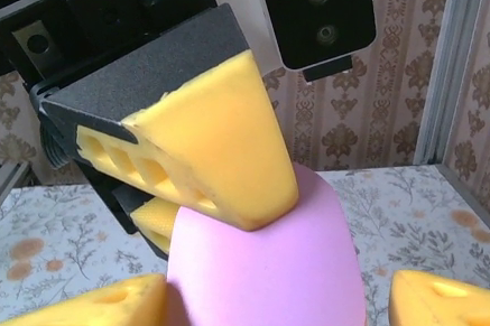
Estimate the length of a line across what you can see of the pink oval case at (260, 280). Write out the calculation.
Physical span ≈ 3.8 cm
Edge pixels: (168, 280), (361, 280)
Span in the image = 361 - 168 = 193 px
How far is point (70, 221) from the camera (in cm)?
61.5
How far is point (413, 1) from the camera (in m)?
0.72
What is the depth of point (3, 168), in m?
0.73
